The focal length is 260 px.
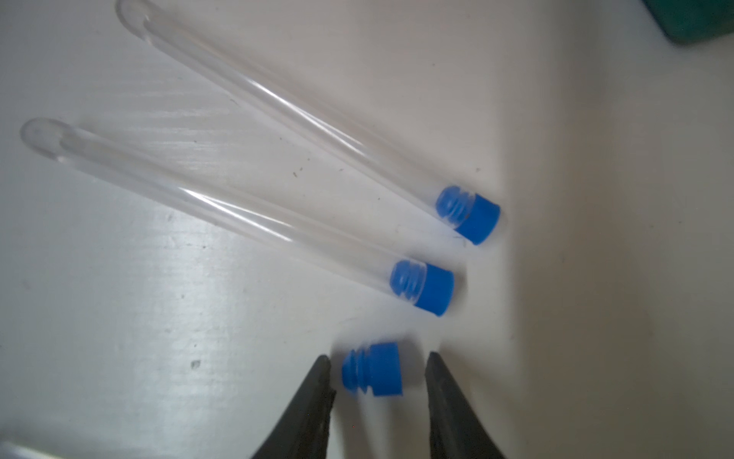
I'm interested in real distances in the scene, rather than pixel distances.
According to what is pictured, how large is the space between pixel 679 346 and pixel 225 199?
20.4cm

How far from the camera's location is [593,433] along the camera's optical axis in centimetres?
10.9

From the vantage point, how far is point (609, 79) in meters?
0.119

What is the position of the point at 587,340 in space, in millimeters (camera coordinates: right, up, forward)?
(92, -47, 111)

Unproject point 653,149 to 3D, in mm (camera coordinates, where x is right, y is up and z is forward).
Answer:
(130, 32, 119)

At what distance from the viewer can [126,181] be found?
3.96 inches

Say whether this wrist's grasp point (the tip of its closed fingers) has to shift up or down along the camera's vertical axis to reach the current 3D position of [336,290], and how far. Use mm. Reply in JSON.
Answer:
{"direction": "up", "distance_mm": 26}

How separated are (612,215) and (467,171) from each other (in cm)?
6.9

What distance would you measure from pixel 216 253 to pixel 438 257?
0.089 meters

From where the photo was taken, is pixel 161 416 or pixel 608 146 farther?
pixel 608 146

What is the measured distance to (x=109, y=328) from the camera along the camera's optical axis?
0.318ft

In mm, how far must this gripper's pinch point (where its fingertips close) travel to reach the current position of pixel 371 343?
11

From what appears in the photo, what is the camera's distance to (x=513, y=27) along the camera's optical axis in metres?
0.118

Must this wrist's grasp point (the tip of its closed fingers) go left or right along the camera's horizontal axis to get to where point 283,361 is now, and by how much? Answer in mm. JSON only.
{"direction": "left", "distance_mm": 36}

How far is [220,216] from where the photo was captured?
10.2 centimetres

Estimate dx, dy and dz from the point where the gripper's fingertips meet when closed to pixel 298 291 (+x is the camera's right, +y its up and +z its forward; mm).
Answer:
(-31, 26, 8)

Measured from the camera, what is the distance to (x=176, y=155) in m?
0.102

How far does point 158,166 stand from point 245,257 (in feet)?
0.157

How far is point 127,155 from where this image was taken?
101mm

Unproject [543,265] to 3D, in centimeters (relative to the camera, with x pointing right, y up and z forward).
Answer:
(7.4, -1.6, 11.1)

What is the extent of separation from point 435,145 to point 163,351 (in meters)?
0.132

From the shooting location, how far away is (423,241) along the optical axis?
0.353ft

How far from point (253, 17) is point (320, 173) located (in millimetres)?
69
